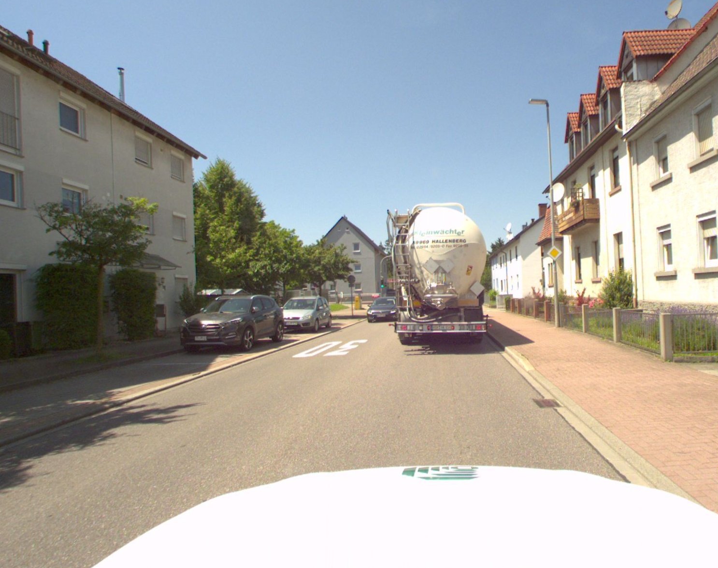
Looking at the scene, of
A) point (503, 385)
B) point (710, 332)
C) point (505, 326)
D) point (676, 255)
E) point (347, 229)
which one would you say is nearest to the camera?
point (503, 385)

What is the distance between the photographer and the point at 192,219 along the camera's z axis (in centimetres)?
2413

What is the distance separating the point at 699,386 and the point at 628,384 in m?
0.95

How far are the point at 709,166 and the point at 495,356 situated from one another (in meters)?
7.61

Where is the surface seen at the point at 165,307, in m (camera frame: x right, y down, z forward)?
(-7.14, 0.92, 19.36)

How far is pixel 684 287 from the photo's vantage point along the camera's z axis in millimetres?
12451

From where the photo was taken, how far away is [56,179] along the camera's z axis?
53.5ft

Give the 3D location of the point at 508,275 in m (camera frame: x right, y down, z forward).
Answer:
(16.39, -0.90, 48.81)

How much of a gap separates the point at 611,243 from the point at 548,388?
13857 mm

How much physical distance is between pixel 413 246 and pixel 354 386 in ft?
16.0

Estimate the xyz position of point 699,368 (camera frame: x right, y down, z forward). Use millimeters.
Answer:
(5962, 1466, 7306)

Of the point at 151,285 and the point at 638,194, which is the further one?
the point at 151,285

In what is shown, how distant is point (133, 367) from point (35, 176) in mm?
7417

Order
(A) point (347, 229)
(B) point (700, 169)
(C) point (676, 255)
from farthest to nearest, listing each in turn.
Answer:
(A) point (347, 229)
(C) point (676, 255)
(B) point (700, 169)

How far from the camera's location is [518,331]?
1539 centimetres

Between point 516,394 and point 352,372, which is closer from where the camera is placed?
point 516,394

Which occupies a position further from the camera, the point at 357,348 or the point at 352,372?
the point at 357,348

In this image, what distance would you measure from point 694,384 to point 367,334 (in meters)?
13.9

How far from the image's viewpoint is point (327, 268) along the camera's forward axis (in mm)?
32523

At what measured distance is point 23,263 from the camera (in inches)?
593

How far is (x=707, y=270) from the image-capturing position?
1108cm

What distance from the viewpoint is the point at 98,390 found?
9309mm

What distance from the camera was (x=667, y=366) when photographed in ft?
25.1
